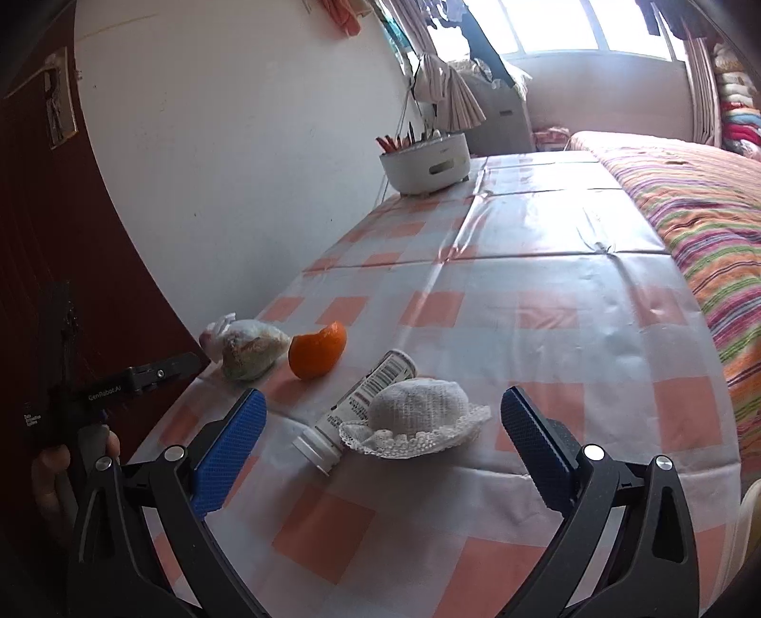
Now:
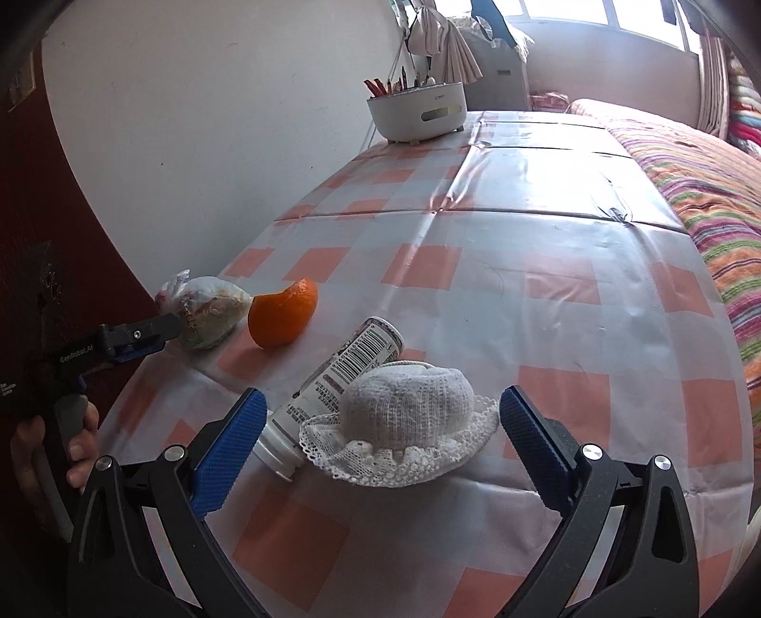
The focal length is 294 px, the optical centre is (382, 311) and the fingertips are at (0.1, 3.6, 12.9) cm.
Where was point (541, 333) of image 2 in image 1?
[528, 355]
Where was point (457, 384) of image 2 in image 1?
[453, 390]
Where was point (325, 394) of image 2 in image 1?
[356, 406]
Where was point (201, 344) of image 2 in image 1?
[244, 376]
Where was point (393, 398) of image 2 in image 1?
[407, 398]
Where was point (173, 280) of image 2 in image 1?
[221, 321]
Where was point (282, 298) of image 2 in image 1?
[318, 337]
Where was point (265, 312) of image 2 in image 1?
[304, 349]
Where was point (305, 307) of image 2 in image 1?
[337, 345]
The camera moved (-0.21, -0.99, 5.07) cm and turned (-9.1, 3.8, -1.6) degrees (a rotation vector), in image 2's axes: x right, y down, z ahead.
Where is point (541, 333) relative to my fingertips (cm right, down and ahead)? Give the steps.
In image 1: (528, 355)
Lens distortion: noticeable, but triangulation still works here
Corrected for the turn = (528, 355) rotated by (9.1, -3.8, 1.6) degrees = (502, 311)
Disparity in x = 502 - 541 = -39 px
Pixels from centre = 502 - 382 = 120 px
Depth = (focal length * move right - pixels from centre * move ahead) / disparity = (294 * (-0.21) - 120 * 5.07) / (-39) = (-61.74 - 608.4) / (-39) = -670.14 / (-39) = 17.2 cm
Right of the camera ~ 10.5 cm
Down from the camera ~ 1.4 cm
Offset = (right, down, depth) - fingertips = (10.5, 1.4, 17.2) - (0.1, 3.6, 12.9) = (10.4, -2.2, 4.3) cm
Between the fingers? no
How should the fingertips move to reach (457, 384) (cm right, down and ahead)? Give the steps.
In image 1: (453, 390)
Lens distortion: small
Corrected for the turn = (453, 390) rotated by (9.1, -3.8, 1.6) degrees = (429, 342)
Disparity in y = 342 - 384 = -42 px
Pixels from centre = 342 - 311 = 31 px
Depth = (focal length * move down - pixels from centre * move ahead) / disparity = (294 * (-0.99) - 31 * 5.07) / (-42) = (-291.06 - 157.17) / (-42) = -448.23 / (-42) = 10.7 cm
Right of the camera ~ 2.9 cm
Down from the camera ~ 2.8 cm
Offset = (right, down, depth) - fingertips = (2.9, 2.8, 10.7) - (0.1, 3.6, 12.9) = (2.8, -0.8, -2.2) cm
Between the fingers? maybe
